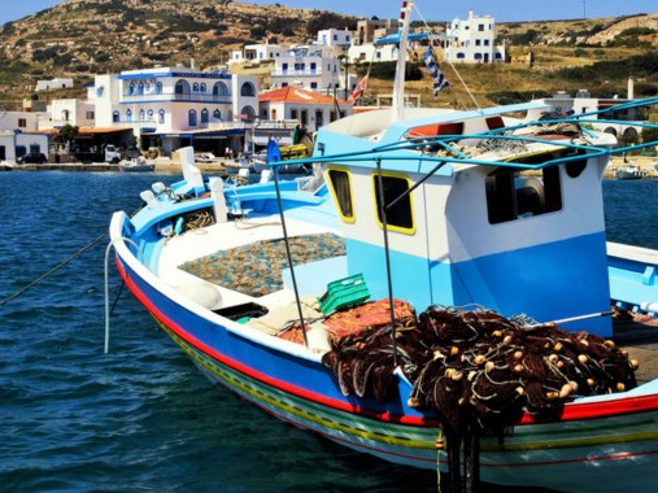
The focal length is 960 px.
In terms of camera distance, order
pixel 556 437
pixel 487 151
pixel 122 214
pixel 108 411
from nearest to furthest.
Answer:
pixel 556 437 < pixel 487 151 < pixel 108 411 < pixel 122 214

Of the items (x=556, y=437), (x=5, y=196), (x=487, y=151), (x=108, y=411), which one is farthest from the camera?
(x=5, y=196)

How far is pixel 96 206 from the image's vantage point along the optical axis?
49605mm

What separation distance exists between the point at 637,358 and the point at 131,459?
240 inches

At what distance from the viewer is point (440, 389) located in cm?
888

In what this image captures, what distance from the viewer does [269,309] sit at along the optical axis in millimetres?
13841

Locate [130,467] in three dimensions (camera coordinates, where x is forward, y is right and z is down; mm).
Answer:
(11476, -2362, 2632)

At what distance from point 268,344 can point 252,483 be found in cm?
157

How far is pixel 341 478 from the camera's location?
422 inches

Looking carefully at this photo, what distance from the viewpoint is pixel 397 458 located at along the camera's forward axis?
34.1 ft

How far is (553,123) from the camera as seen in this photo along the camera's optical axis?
441 inches

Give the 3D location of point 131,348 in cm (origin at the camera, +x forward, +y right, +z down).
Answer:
(1677, -343, 177)

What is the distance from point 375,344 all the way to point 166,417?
14.3 ft

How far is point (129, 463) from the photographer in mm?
11593

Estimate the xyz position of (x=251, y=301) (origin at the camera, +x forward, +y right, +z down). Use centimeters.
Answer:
(1409, -114, 81)

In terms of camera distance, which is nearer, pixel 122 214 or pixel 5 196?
pixel 122 214

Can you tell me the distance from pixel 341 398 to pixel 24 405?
5.62m

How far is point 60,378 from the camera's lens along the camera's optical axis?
15.1m

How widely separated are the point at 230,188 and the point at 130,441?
919cm

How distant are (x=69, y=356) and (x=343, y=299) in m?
6.45

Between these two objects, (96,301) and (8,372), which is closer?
(8,372)

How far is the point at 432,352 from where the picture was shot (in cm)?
945

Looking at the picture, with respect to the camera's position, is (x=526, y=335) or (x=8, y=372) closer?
(x=526, y=335)
